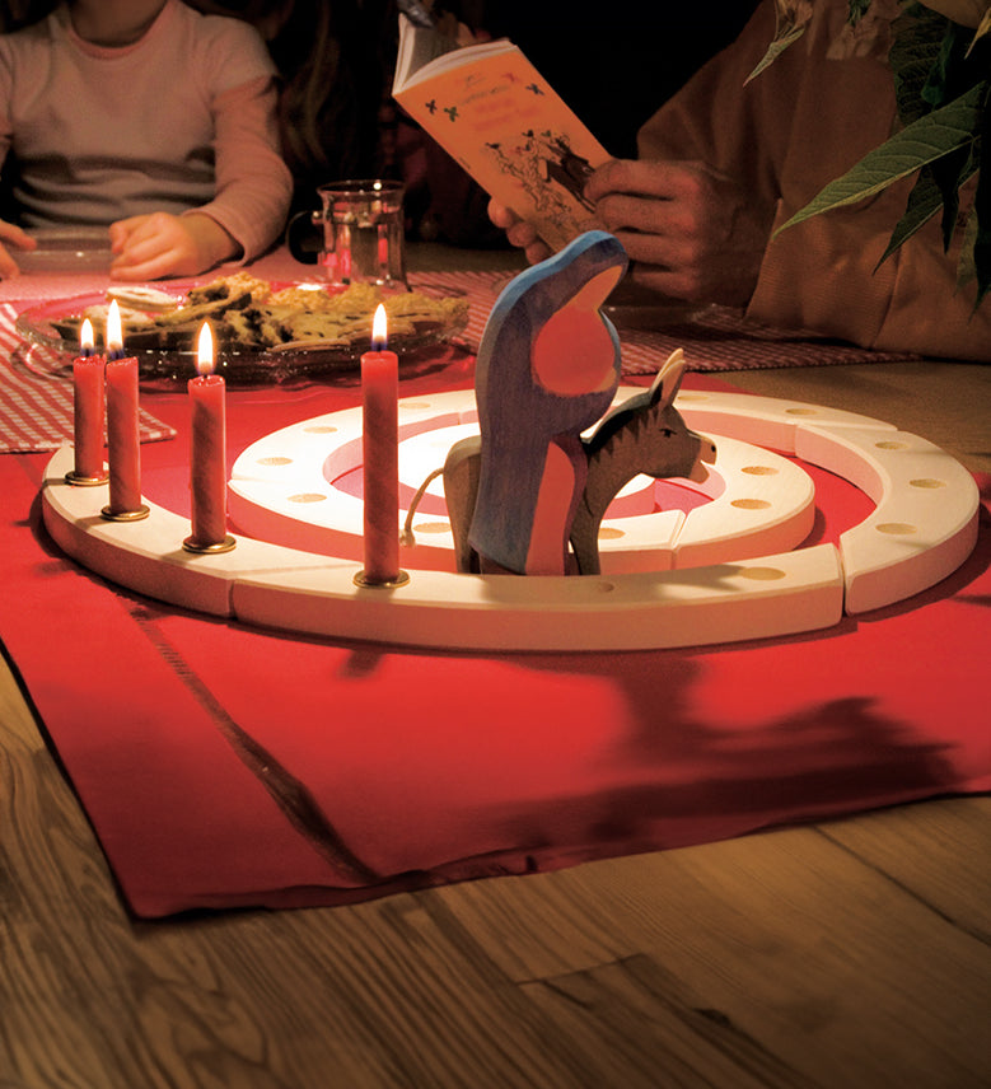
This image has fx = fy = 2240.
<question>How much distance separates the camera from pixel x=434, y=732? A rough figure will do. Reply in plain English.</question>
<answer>That's 80cm.</answer>
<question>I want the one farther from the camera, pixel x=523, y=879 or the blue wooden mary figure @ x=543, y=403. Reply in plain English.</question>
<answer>Looks like the blue wooden mary figure @ x=543, y=403.</answer>
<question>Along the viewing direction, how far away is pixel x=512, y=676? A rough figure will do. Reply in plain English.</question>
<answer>It's 84cm away.</answer>
